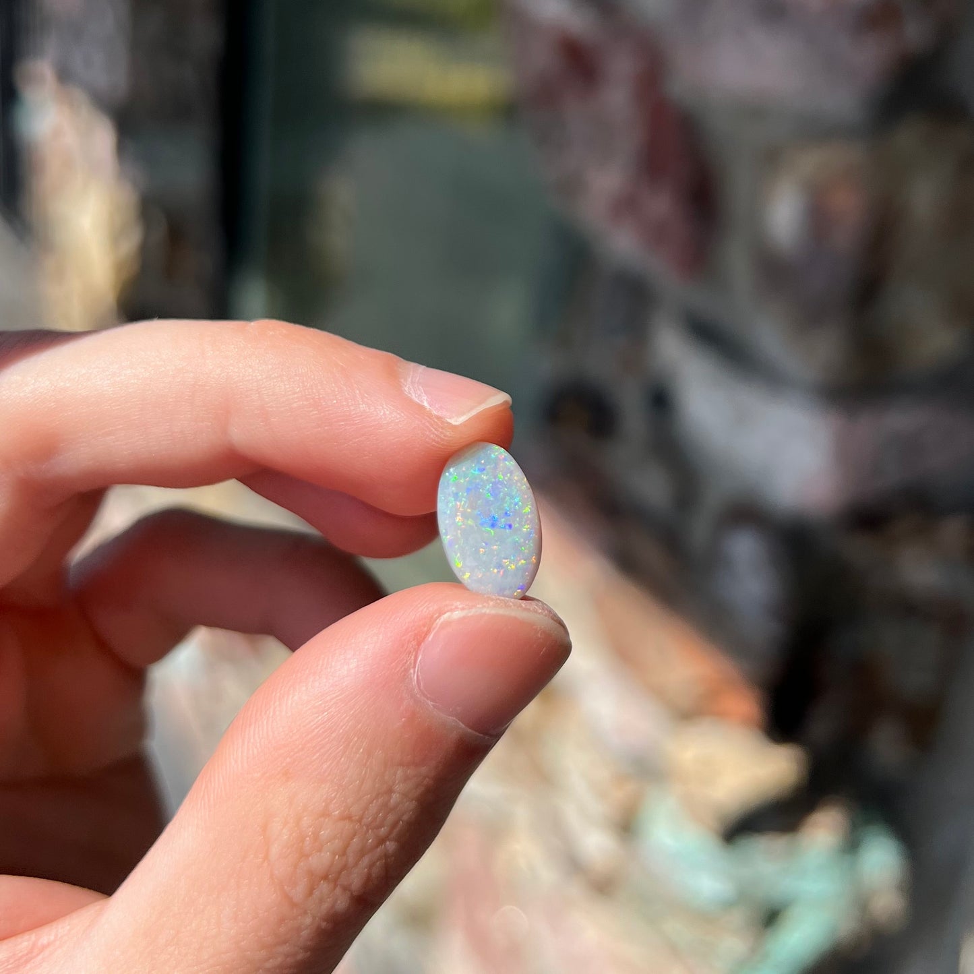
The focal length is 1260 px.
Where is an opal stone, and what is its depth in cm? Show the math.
Pixel: (489, 521)
Opposite edges: (473, 445), (509, 597)
Size in the image = √((509 − 473)² + (597 − 445)²) = 156 px
Actual size ≈ 1.4 cm
Depth = focal length × actual size ÷ size in the image = 1260 × 1.4 ÷ 156 = 11.3 cm
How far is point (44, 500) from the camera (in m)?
0.114
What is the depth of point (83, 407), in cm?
11.2
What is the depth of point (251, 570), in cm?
12.8
